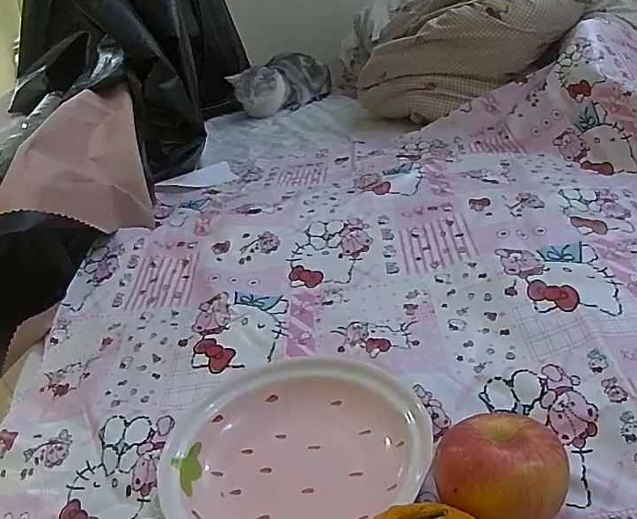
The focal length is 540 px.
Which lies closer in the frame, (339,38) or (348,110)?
(348,110)

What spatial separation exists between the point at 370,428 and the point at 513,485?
0.15 m

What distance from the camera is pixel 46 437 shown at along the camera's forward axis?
0.45 metres

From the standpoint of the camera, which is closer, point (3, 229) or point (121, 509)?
point (121, 509)

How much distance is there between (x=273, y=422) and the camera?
0.42 metres

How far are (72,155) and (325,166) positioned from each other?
0.43 metres

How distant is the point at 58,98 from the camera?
38.75 inches

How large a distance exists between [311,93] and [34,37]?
2.546ft

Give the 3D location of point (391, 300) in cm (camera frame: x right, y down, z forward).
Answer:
(7.3, 4.1, 54.1)

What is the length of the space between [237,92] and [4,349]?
3.078 feet

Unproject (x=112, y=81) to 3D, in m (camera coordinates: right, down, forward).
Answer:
(-0.362, -0.319, 0.865)

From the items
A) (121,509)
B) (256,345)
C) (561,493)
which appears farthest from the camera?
(256,345)

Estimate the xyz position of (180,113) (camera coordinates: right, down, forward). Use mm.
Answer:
(-241, -257, 898)

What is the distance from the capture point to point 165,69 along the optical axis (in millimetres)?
875

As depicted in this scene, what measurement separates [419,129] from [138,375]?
758 millimetres

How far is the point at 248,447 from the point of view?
40.6cm

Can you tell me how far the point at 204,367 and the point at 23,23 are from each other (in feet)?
3.61

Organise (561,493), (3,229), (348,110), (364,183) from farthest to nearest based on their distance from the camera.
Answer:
1. (348,110)
2. (364,183)
3. (3,229)
4. (561,493)

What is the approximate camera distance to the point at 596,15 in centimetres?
85.9

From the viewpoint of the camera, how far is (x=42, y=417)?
18.84 inches

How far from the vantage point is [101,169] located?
75.9 centimetres

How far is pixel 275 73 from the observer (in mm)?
1403
